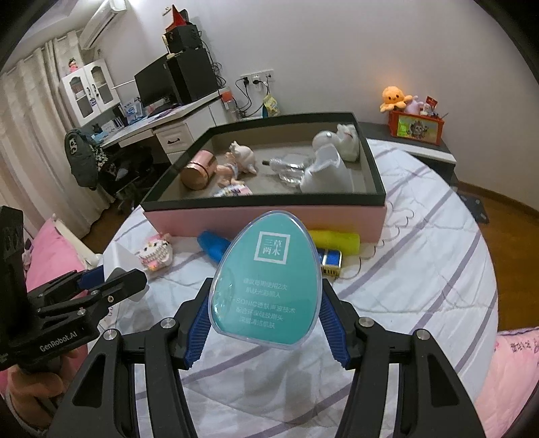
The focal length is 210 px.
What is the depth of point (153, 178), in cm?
183.2
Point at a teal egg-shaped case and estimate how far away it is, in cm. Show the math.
Location: (266, 279)
Endpoints: (217, 267), (321, 287)
Size in pixels = √((321 − 217)² + (287 − 267)²) = 106 px
Real size ≈ 5.1 cm
Depth = focal length × real size / size in pixels = 210 × 5.1 / 106 = 10.1 cm
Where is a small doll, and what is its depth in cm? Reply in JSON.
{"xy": [238, 162], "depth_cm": 28.7}
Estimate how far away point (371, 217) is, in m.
0.165
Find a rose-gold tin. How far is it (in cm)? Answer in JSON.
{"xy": [197, 169], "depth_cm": 28.5}
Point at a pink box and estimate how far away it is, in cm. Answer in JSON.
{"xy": [191, 220], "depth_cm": 22.5}
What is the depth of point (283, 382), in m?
0.122
